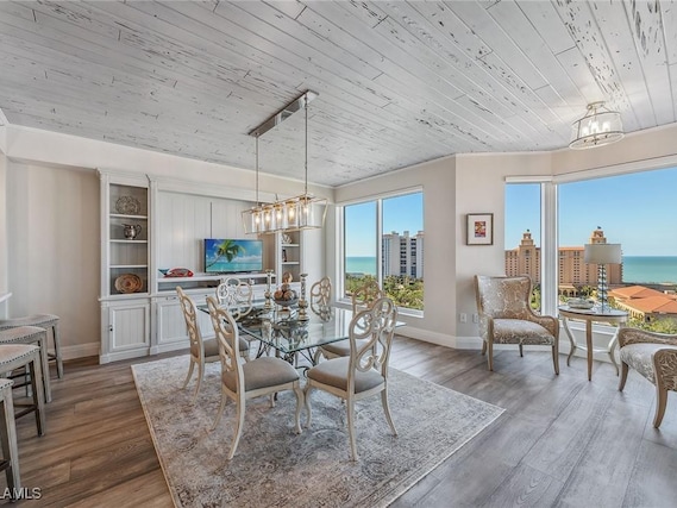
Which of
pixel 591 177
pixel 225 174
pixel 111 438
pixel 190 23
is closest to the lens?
pixel 190 23

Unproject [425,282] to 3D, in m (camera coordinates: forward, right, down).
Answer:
(4.62, 1.27, 0.42)

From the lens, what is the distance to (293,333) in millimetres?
2516

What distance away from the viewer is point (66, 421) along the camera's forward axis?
95.1 inches

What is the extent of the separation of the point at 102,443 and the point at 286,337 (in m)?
1.39

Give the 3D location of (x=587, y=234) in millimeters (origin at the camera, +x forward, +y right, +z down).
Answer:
(3883, 3064, -236)

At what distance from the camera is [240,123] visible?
3.16 metres

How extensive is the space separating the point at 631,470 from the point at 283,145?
403cm

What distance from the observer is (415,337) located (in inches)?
185

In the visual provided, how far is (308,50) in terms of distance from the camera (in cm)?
204

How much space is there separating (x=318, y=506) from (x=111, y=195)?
418 centimetres

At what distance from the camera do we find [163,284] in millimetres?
4389

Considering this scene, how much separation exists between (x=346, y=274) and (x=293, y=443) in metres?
4.05

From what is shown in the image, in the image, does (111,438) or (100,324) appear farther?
(100,324)

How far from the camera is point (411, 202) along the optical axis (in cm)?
507

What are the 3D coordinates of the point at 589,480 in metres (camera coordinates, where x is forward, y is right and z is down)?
(1.80, 1.43, 1.29)

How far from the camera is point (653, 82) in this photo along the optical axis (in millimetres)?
2464

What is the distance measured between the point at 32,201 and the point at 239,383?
3.55 metres

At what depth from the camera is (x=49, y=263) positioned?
3705 mm

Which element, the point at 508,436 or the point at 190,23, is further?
the point at 508,436

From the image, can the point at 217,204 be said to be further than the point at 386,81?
Yes

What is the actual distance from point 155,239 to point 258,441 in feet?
9.71

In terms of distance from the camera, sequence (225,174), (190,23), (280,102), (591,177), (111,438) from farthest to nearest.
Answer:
(225,174), (591,177), (280,102), (111,438), (190,23)
